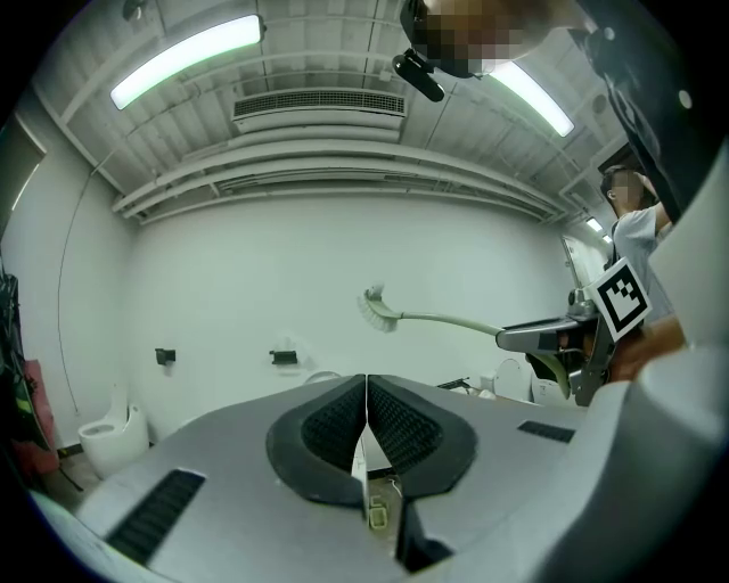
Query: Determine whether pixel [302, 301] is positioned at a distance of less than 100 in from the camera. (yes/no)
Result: yes
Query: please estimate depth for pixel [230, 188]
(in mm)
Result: 1277
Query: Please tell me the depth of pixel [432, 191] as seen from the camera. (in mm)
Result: 1589
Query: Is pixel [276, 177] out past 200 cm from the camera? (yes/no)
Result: no
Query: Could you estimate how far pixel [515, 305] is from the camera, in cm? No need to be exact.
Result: 158
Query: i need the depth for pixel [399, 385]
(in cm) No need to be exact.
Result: 9
